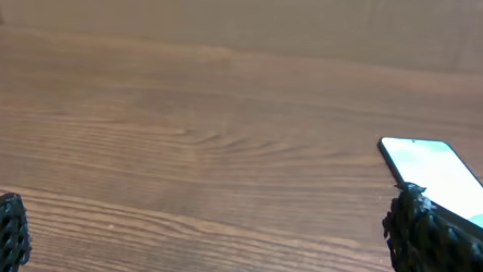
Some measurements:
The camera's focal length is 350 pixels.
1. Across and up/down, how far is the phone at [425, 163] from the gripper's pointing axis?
Go 0.235 metres right and 0.157 metres down.
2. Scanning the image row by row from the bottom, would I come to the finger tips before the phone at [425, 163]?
Yes.
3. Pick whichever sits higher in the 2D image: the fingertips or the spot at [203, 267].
In the 2D image, the fingertips appear higher than the spot at [203, 267].
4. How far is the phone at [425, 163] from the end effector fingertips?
It measures 0.358 metres.
